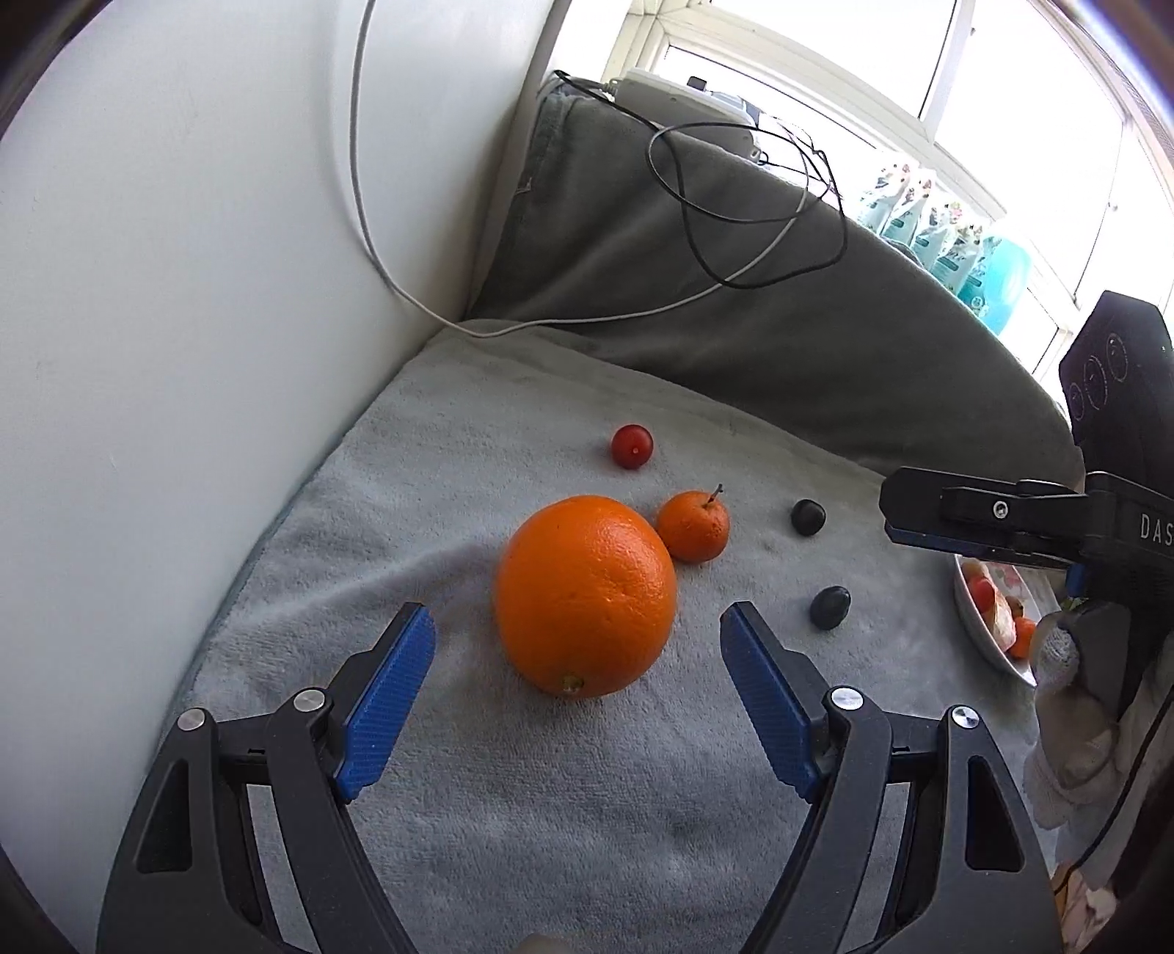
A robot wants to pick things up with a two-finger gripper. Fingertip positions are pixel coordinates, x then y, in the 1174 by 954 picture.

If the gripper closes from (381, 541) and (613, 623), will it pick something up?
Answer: No

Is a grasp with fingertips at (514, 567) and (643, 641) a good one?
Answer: No

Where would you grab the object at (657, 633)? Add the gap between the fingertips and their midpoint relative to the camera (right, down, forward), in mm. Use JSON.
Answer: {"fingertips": [[476, 542], [682, 662]], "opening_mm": 87, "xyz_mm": [0, 42, 158]}

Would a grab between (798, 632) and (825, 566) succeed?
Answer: No

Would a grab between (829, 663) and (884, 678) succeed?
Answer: No

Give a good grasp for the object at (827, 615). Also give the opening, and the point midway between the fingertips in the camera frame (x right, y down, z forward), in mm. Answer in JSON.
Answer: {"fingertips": [[823, 578], [834, 644]], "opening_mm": 47, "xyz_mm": [141, 68, 219]}

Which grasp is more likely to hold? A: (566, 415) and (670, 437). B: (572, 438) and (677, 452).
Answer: B

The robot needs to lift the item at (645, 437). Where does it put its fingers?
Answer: [[615, 426], [640, 478]]

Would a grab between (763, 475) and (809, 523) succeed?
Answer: No

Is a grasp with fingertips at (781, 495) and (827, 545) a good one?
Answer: Yes

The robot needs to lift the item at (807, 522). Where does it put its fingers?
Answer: [[768, 494], [840, 539]]

